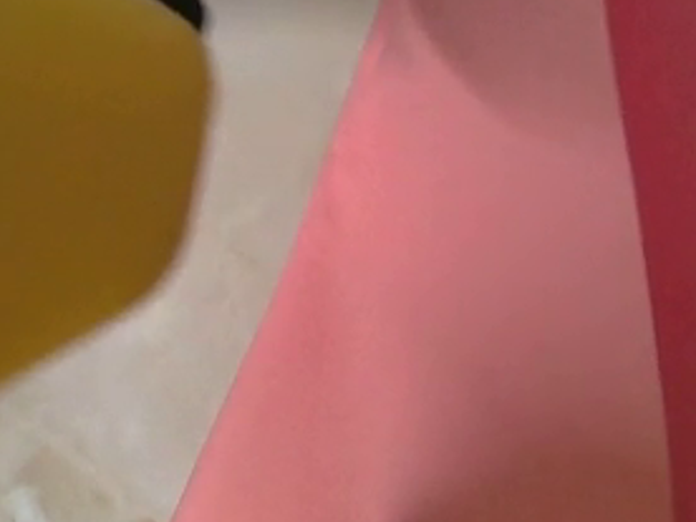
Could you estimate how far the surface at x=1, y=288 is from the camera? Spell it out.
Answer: Forty-six millimetres.
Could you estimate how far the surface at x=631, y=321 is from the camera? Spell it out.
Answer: Seventy-eight millimetres.
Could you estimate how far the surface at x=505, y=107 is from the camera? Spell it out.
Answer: Eighty-four millimetres.
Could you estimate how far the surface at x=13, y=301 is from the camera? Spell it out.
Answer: Forty-seven millimetres.
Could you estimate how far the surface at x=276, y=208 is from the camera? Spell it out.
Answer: One hundred one millimetres.
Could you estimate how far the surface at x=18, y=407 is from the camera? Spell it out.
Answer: One hundred twenty-six millimetres.
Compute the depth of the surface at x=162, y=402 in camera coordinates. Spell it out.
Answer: One hundred twelve millimetres.
